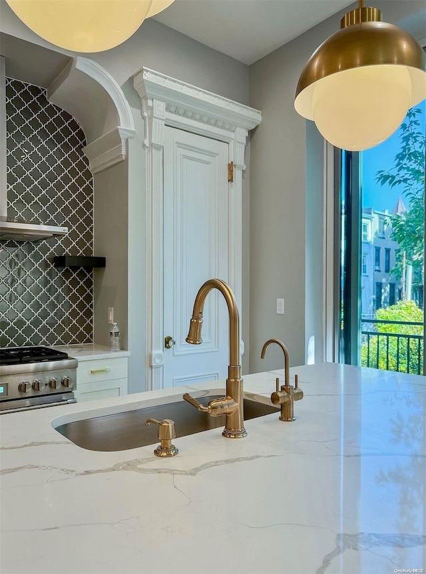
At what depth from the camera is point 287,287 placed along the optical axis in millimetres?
3070

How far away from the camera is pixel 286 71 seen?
3.08 m

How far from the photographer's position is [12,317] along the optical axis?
2.73 metres

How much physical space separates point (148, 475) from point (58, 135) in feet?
8.68

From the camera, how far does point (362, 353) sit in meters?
2.95

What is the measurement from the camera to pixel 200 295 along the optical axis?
108 centimetres

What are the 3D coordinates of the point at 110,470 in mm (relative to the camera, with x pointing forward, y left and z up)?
(871, 201, -358)

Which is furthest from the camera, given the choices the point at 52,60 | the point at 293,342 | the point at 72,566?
the point at 293,342

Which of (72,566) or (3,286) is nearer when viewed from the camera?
(72,566)

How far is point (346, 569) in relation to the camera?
0.57 m

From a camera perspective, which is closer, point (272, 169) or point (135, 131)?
point (135, 131)

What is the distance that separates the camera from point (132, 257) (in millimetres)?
2682

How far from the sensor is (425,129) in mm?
2576

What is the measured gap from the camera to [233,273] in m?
3.23

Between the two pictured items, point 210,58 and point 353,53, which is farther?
point 210,58

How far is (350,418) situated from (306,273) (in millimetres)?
1803

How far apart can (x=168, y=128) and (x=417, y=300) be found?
1.87 m

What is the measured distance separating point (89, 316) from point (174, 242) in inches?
31.0

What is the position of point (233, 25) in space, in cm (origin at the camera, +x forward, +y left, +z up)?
(286, -13, 168)

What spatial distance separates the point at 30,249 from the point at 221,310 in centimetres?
133

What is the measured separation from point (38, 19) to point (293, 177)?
7.85ft

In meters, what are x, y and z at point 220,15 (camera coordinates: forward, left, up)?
(2.75, -0.05, 1.68)

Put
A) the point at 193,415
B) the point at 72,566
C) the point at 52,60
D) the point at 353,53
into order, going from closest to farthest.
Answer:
the point at 72,566 < the point at 353,53 < the point at 193,415 < the point at 52,60
